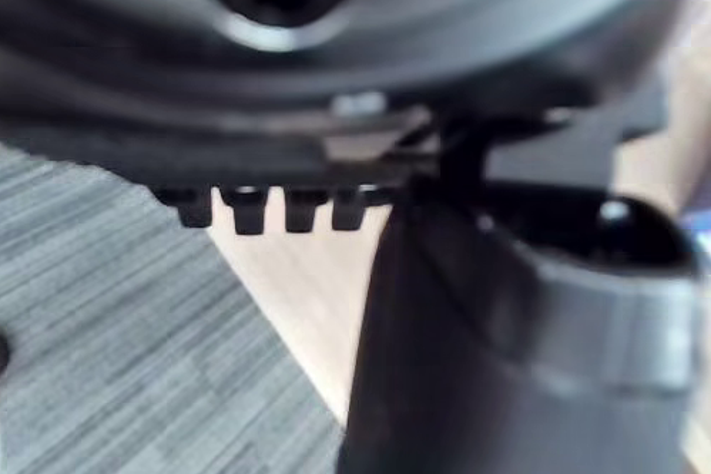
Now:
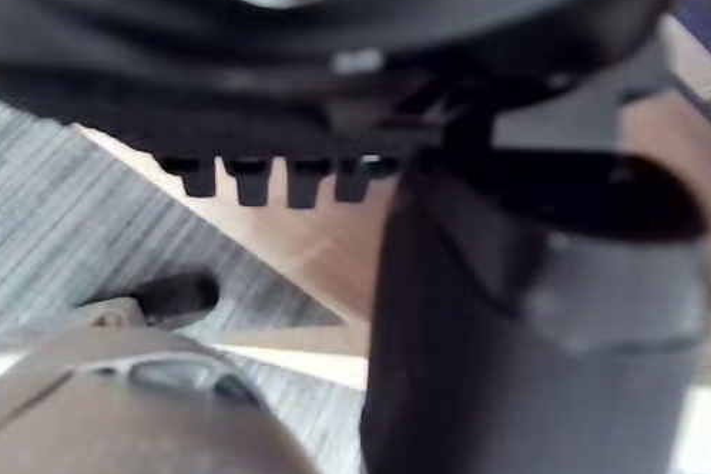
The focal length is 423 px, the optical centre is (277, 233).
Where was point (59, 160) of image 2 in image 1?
[157, 218]
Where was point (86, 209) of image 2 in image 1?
[163, 270]
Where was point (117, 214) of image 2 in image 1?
[188, 282]
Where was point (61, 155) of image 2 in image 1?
[160, 215]
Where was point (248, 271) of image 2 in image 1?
[285, 374]
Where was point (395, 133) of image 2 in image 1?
on the gripper
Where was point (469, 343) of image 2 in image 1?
on the gripper
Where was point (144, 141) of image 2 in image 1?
on the gripper
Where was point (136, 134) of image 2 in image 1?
on the gripper
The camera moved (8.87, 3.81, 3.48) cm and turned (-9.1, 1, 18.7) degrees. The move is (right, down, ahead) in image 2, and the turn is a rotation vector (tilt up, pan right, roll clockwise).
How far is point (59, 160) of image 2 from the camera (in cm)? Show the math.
Match in image 1: (157, 218)
Lens distortion: small
With the camera's turn undone = (157, 218) rotated by (9.1, -1, -18.7) degrees = (138, 192)
Shift in x = 138 - 59 = 79 px
Pixels from centre = 138 - 277 = -139 px
Depth = (focal length × move right - pixels from centre × move ahead) / shift = (423 × 8.87 - (-139) × 3.48) / 79 = (3752.01 - (-483.72)) / 79 = 4235.73 / 79 = 53.6 cm
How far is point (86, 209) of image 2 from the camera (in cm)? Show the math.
Match in image 1: (163, 270)
Lens distortion: small
With the camera's turn undone = (163, 270) rotated by (9.1, -1, -18.7) degrees = (163, 240)
Shift in x = 163 - 86 = 77 px
Pixels from centre = 163 - 277 = -114 px
Depth = (focal length × move right - pixels from centre × move ahead) / shift = (423 × 8.87 - (-114) × 3.48) / 77 = (3752.01 - (-396.72)) / 77 = 4148.73 / 77 = 53.9 cm
